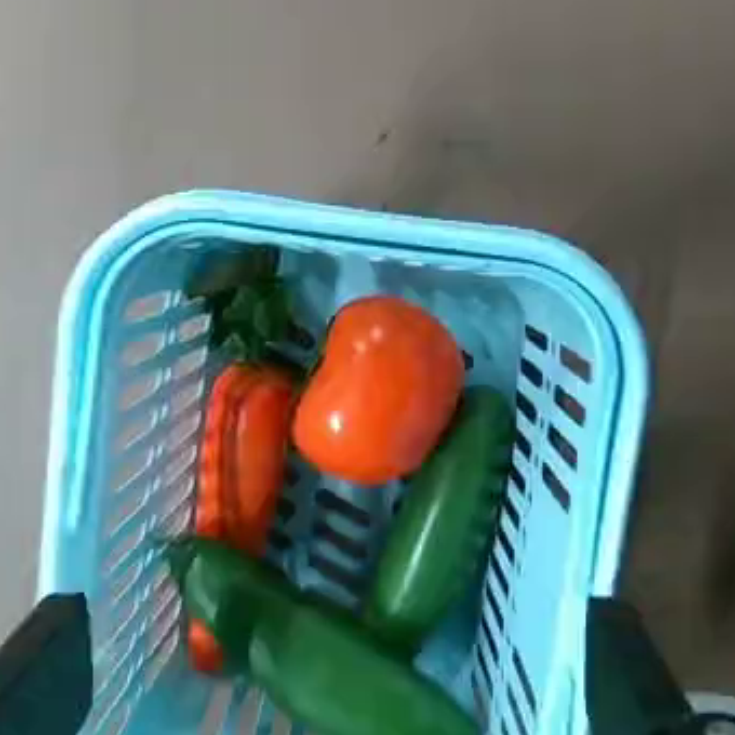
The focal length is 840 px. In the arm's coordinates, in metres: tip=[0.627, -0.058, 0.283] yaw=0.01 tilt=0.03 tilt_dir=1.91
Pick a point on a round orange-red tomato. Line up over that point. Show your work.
Round orange-red tomato: pixel (377, 392)
Where the gripper would land: (375, 394)
Error right in the picture ~ 0.001 m
Error up in the picture ~ 0.001 m
Picture right, in the arm's axes = (cos(yaw), sin(yaw)) = (cos(0.01), sin(0.01)) = (1.000, 0.010)
Picture up, in the arm's axes = (-sin(yaw), cos(yaw)) = (-0.010, 1.000)
Move = error right * picture right + error up * picture up = 0.001 * (1.000, 0.010) + 0.001 * (-0.010, 1.000) = (0.001, 0.001) m
New position = tip + move = (0.627, -0.058) + (0.001, 0.001) = (0.628, -0.057) m
Distance to move = sqrt(0.001**2 + 0.001**2) = 0.001 m
Lined up before moving (within 0.02 m)? 0.001 < 0.02, so yes
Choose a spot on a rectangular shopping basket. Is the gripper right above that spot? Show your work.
Rectangular shopping basket: pixel (342, 221)
Where the gripper would land: (375, 394)
Error right in the picture ~ -0.007 m
Error up in the picture ~ 0.072 m
Picture right, in the arm's axes = (cos(yaw), sin(yaw)) = (cos(0.01), sin(0.01)) = (1.000, 0.010)
Picture up, in the arm's axes = (-sin(yaw), cos(yaw)) = (-0.010, 1.000)
Move = error right * picture right + error up * picture up = -0.007 * (1.000, 0.010) + 0.072 * (-0.010, 1.000) = (-0.008, 0.072) m
New position = tip + move = (0.627, -0.058) + (-0.008, 0.072) = (0.619, 0.014) m
Distance to move = sqrt((-0.008)**2 + 0.072**2) = 0.072 m
Lined up (within 0.02 m)? 0.072 >= 0.02, so no
